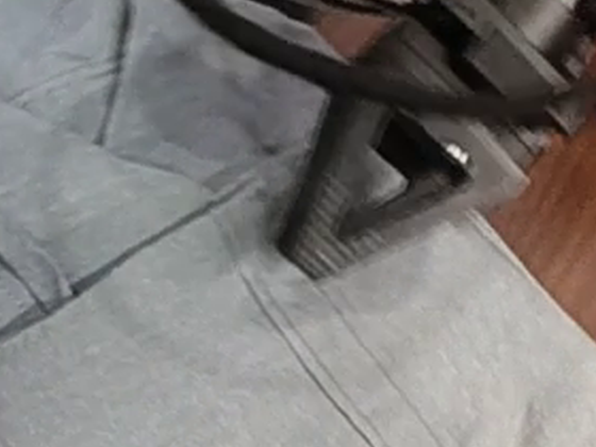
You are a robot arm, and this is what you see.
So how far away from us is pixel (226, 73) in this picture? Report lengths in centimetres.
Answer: 33.9
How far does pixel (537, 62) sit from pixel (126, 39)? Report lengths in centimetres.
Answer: 18.8
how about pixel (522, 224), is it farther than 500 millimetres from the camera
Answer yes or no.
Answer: No
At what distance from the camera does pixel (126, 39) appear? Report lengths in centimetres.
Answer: 31.8
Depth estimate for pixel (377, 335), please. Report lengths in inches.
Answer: 12.1
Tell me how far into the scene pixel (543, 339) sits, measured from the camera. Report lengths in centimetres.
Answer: 34.1
